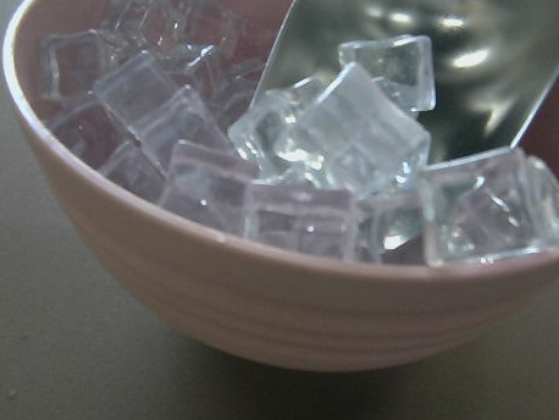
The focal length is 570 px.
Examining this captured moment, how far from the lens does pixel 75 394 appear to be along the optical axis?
21.1 cm

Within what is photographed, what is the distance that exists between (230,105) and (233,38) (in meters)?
0.035

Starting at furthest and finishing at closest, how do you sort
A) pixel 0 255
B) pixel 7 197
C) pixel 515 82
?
pixel 7 197 → pixel 0 255 → pixel 515 82

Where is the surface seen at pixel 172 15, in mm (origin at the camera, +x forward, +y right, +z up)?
(233, -44, 81)

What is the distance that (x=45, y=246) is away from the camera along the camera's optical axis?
25.8 centimetres

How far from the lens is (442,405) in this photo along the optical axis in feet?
0.686

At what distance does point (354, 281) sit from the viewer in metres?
0.115

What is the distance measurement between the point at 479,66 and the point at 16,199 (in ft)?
0.717

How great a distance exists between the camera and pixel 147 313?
0.769ft

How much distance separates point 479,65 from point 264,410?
0.148 meters

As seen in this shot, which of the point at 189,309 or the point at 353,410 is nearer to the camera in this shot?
the point at 189,309

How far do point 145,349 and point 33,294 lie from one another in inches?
2.25

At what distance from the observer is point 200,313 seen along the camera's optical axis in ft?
0.462

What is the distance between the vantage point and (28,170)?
0.291 meters

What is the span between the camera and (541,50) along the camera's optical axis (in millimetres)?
196

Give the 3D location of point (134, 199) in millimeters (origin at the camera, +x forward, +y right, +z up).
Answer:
(122, -31, 2)

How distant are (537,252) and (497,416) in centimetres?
10.3

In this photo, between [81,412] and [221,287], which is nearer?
[221,287]

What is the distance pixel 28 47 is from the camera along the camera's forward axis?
17.8 centimetres

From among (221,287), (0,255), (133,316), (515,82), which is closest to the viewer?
(221,287)

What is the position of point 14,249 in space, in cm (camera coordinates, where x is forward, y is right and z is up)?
(25.6, -11.9, -1.8)

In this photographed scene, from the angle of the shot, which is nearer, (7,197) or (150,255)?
(150,255)

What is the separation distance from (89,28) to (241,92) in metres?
0.064
